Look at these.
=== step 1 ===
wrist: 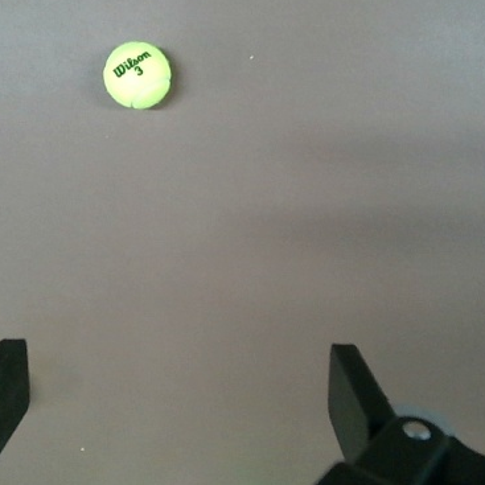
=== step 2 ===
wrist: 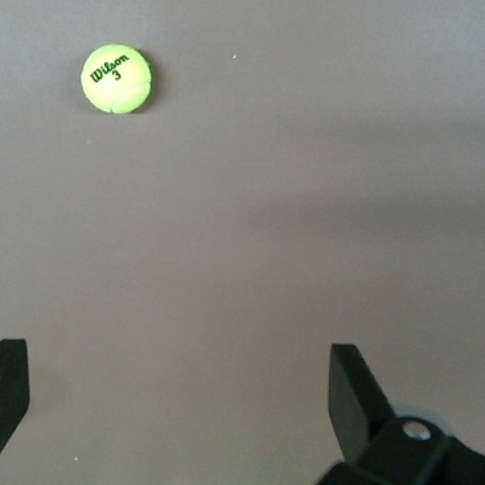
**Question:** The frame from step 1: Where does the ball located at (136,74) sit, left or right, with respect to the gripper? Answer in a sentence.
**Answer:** To reach the ball located at (136,74), the hand has to go left.

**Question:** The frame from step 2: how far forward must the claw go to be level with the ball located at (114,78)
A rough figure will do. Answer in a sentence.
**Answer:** Depth-wise, along the approach, the ball located at (114,78) lies in front of the fingers by 34 cm.

